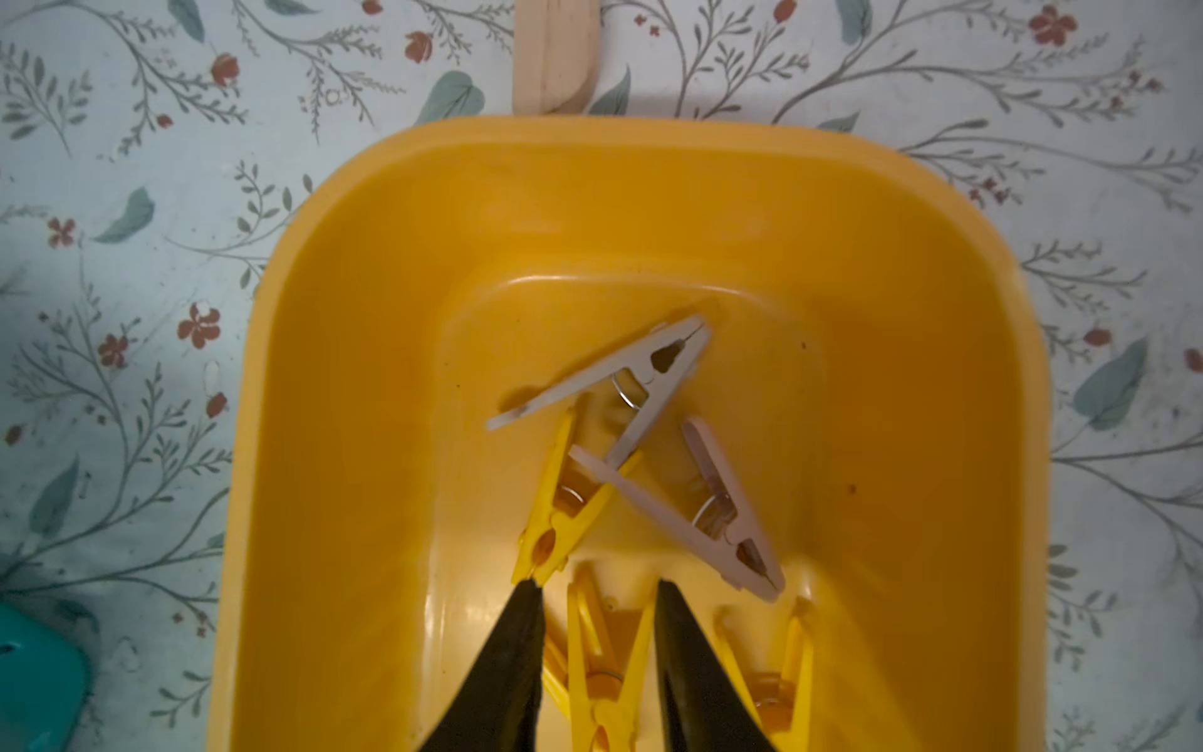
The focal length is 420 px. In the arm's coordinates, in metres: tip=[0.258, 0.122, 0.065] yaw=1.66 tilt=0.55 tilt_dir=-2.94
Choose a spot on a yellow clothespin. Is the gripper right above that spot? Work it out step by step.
Yellow clothespin: pixel (557, 526)
Going straight down, the gripper lands at: (609, 536)
Gap right in the image ≈ -0.016 m
Gap up in the image ≈ 0.006 m
Image right, in the arm's axes = (cos(yaw), sin(yaw)) = (cos(1.66), sin(1.66)) = (-0.089, 0.996)
Image up, in the arm's axes = (-sin(yaw), cos(yaw)) = (-0.996, -0.089)
Move = gap right · image right + gap up · image up = -0.016 · (-0.089, 0.996) + 0.006 · (-0.996, -0.089) = (-0.005, -0.016) m
Target = tip + move = (0.258, 0.122) + (-0.005, -0.016) = (0.253, 0.106) m
Length of the move = √((-0.005)² + (-0.016)²) = 0.017 m
Lined up (within 0.02 m)? 0.017 < 0.02, so yes
